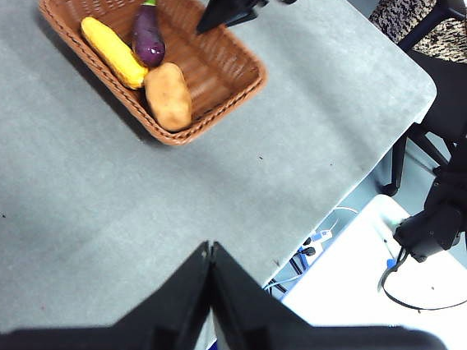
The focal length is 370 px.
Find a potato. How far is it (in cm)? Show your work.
Location: (168, 95)
Edge pixels: (149, 104), (188, 90)
Size in the image = √((188 - 149)² + (104 - 90)²) = 41 px
True size ≈ 5.8 cm
Depth = focal length × true size / size in the image = 370 × 5.8 / 41 = 52.3 cm
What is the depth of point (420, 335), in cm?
5.5
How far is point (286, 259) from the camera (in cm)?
49.7
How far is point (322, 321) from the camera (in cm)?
47.5
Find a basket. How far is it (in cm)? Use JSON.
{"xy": [224, 75], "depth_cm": 59.7}
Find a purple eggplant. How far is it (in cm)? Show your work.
Location: (148, 42)
Edge pixels: (133, 36), (159, 31)
Size in the image = √((159 - 133)² + (36 - 31)²) = 26 px
True size ≈ 3.8 cm
Depth = focal length × true size / size in the image = 370 × 3.8 / 26 = 54.1 cm
